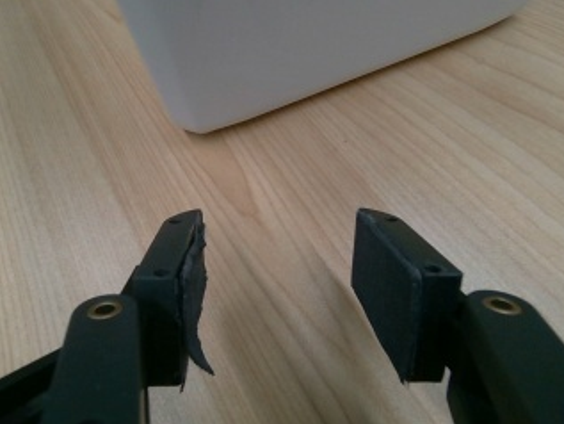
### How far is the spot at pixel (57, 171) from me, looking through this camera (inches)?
5.8

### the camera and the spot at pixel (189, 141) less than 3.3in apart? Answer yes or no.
no

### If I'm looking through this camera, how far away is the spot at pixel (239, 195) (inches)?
5.4

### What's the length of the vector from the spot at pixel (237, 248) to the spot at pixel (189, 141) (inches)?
2.0

